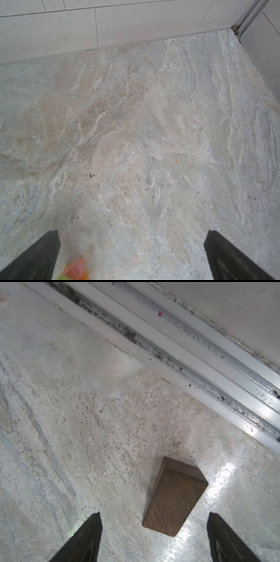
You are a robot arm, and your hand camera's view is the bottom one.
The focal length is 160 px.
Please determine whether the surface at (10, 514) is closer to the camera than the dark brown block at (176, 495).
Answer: no
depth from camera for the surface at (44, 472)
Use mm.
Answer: 137
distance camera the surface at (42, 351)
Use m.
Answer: 0.130
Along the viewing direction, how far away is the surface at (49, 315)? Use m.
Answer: 0.128
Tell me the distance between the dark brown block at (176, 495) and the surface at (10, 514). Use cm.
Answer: 14.8
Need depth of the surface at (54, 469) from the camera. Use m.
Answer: 0.136
